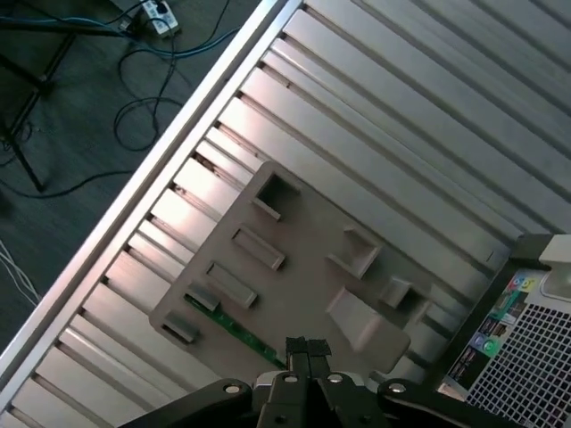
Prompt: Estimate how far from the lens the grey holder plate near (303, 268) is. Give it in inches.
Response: 14.2 in

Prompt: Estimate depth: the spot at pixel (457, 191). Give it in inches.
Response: 14.8 in

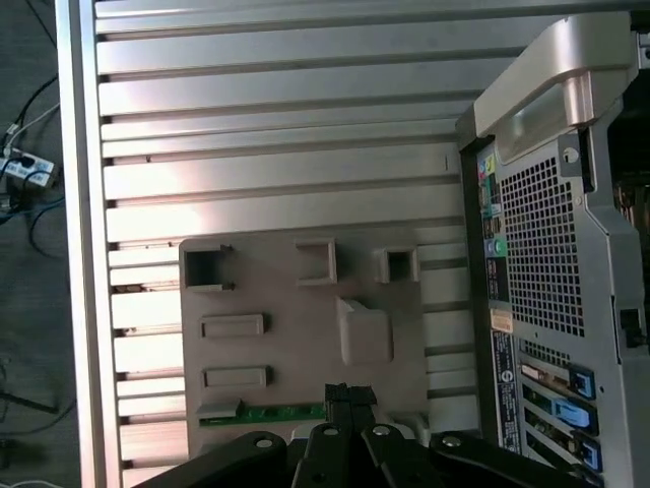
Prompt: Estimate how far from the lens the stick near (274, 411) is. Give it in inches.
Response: 13.7 in

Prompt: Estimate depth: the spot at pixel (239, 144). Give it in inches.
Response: 14.8 in

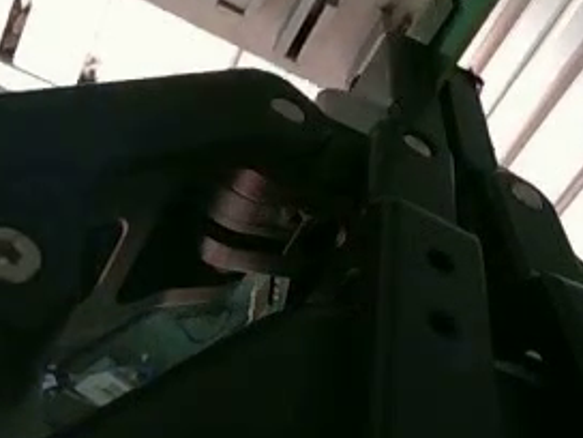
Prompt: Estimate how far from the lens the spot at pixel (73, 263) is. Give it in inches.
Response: 3.2 in

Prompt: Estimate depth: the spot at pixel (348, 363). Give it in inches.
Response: 3.4 in

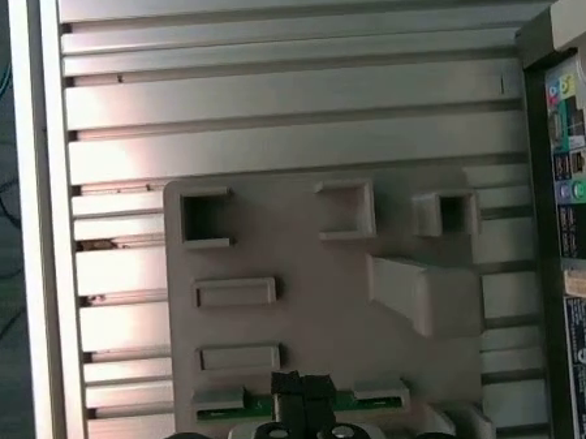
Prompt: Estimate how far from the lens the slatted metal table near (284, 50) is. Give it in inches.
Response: 14.7 in

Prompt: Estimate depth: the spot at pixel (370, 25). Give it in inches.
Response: 14.8 in

